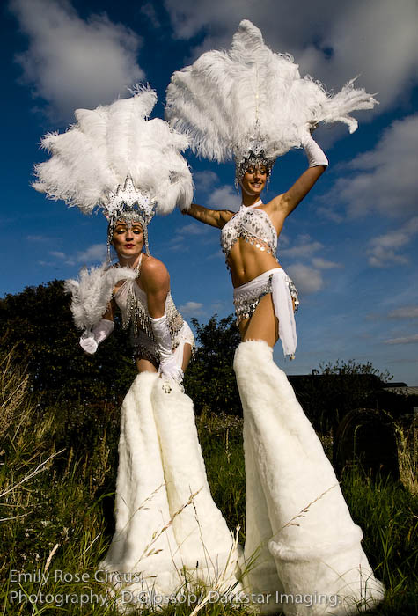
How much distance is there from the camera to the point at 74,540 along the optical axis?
2.92m

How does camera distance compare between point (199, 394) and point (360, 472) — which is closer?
point (360, 472)

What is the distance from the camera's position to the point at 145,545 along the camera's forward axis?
104 inches

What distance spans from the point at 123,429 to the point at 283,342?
1274mm

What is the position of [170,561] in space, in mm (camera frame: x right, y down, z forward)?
(-230, 1511, 2633)

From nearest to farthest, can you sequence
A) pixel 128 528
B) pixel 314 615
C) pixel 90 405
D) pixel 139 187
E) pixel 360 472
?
pixel 314 615 < pixel 128 528 < pixel 139 187 < pixel 360 472 < pixel 90 405

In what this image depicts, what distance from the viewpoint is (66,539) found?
9.21 feet

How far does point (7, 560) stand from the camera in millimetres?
2621

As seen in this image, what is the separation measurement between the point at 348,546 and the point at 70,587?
152 cm

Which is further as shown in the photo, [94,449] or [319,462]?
[94,449]

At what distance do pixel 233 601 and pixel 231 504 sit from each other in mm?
1445

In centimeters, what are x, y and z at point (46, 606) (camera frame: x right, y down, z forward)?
(-75, 137, 204)

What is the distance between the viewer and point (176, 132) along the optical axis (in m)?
3.51

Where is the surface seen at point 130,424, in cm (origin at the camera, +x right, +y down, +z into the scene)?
(-55, 81, 308)

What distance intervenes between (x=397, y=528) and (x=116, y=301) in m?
2.68

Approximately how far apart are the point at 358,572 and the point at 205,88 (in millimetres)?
3534

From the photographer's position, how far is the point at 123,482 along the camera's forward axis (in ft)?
9.78

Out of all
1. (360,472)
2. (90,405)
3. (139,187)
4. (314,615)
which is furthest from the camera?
(90,405)

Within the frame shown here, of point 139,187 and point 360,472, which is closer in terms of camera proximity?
point 139,187

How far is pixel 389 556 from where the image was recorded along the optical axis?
2846 millimetres

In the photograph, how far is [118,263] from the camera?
10.9 ft

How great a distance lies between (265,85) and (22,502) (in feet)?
12.0

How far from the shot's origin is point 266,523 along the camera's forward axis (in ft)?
8.96
